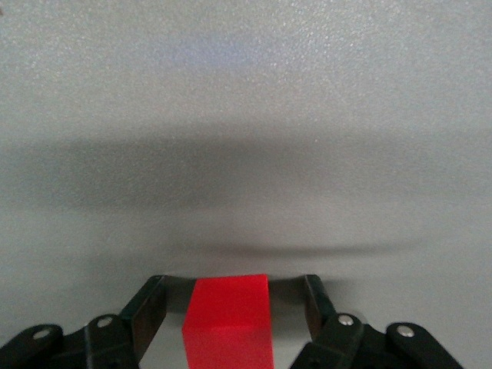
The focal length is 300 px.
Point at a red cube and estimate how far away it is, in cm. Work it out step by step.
Position in the image: (227, 322)
Edges: (183, 327), (270, 321)
Span in the image = sqrt((270 - 183)**2 + (327 - 321)**2) = 87 px
Physical span ~ 3.4 cm
Distance from the camera = focal length * physical span / span in the image = 300 * 3.4 / 87 = 11.7 cm
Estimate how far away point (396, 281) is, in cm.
14.5
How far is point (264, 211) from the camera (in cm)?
13.5
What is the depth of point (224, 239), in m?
0.138
